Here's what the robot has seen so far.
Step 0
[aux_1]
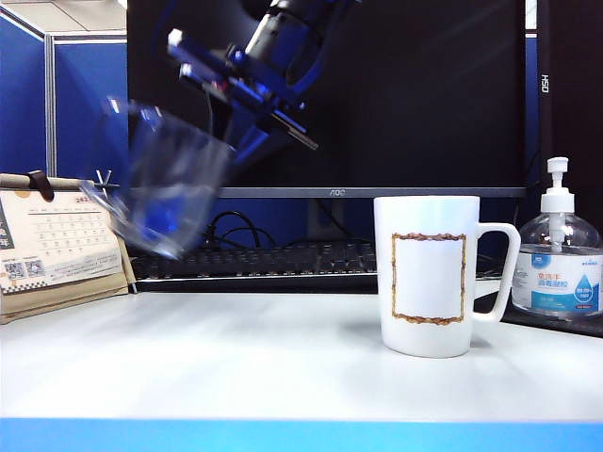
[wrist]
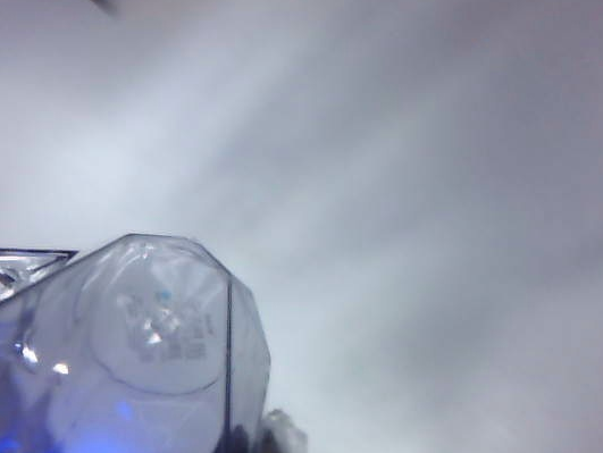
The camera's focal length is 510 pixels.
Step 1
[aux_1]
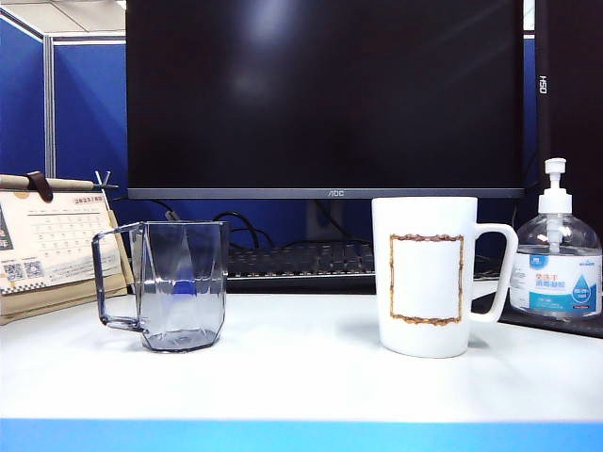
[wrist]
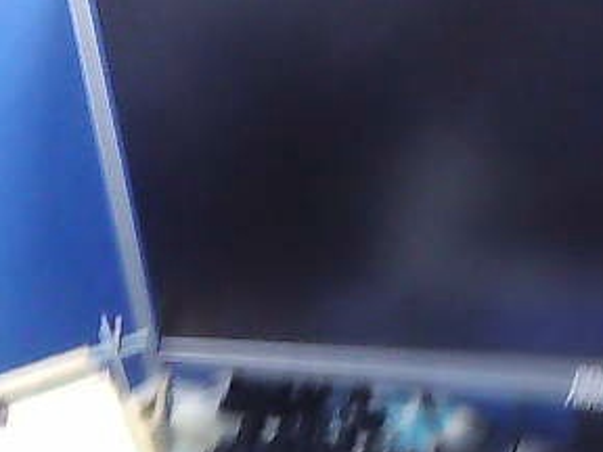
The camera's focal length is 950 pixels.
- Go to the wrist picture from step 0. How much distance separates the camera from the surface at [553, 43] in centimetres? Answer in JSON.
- {"estimate_cm": 20.7}
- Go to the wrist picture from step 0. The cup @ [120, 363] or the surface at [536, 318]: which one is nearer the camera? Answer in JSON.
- {"estimate": "cup @ [120, 363]"}
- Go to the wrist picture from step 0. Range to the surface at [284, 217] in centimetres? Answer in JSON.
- {"estimate_cm": 23.8}
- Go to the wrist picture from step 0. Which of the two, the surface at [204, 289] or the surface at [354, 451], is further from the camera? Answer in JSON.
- {"estimate": "surface at [354, 451]"}
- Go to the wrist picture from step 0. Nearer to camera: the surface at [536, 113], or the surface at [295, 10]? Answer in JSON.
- {"estimate": "surface at [536, 113]"}
